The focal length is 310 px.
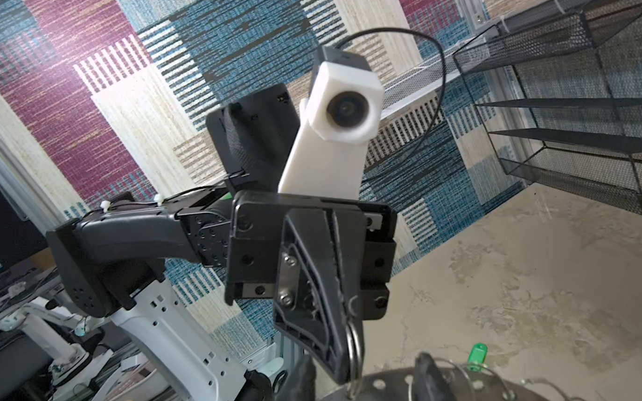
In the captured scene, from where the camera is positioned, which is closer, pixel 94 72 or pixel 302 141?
pixel 302 141

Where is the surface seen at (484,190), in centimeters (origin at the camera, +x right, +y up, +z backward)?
(45.3, 2.4, -81.5)

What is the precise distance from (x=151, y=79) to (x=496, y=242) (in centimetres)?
80.8

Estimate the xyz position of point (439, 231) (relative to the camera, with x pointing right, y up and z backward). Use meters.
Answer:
(0.327, -0.078, -0.835)

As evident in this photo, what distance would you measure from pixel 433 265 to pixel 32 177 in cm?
87.1

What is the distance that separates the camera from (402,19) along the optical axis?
2.278 ft

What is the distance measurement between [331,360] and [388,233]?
9.3 cm

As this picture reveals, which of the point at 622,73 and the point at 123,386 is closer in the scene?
the point at 622,73

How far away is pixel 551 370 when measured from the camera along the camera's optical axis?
397mm

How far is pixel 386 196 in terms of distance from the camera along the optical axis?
2.626ft

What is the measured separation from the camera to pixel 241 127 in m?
0.240

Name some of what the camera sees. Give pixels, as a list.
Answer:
- small split rings [354, 348]

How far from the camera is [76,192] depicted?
752mm

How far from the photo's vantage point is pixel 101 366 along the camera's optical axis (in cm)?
124.3

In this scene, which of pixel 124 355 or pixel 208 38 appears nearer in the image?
pixel 208 38

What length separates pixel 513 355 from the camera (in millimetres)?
444

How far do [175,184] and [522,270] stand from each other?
745 mm

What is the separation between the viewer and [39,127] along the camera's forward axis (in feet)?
2.339
